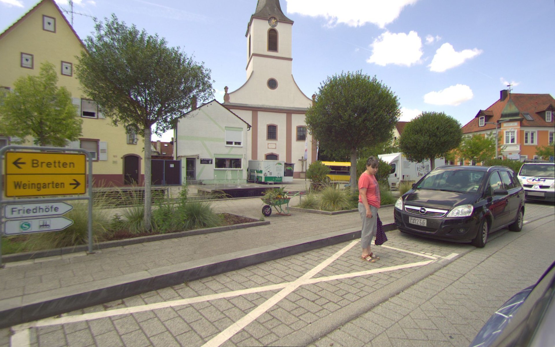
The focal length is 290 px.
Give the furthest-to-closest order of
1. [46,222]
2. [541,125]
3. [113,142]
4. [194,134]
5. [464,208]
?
[541,125] > [194,134] > [113,142] > [464,208] > [46,222]

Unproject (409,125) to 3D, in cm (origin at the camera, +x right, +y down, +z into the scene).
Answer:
(717, -228, 1521)

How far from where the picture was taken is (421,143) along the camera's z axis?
46.9 feet

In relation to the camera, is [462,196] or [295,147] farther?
[295,147]

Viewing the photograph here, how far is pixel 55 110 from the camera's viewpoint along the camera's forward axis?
13.7 meters

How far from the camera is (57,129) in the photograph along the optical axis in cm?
1436

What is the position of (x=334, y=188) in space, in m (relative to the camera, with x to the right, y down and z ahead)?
(2.01, 0.59, 9.55)

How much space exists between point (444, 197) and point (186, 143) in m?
24.8

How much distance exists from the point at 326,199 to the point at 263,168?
20.8 metres

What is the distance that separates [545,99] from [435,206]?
53759 mm

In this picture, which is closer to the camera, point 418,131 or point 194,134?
point 418,131

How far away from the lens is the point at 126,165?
2284 cm

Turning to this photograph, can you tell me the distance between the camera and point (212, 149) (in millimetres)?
28520

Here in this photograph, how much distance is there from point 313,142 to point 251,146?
36.8 meters

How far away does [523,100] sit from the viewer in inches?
1669

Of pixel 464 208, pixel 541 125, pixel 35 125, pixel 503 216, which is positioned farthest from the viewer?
pixel 541 125

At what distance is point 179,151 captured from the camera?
27.1m

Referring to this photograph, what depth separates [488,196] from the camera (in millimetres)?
5768

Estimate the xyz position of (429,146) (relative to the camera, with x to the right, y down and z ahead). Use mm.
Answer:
(7667, -1132, 14106)

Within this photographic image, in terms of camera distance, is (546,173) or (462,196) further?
(546,173)

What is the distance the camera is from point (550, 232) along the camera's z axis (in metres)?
7.02

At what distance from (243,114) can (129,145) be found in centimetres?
2564

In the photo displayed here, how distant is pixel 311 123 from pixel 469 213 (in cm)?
652
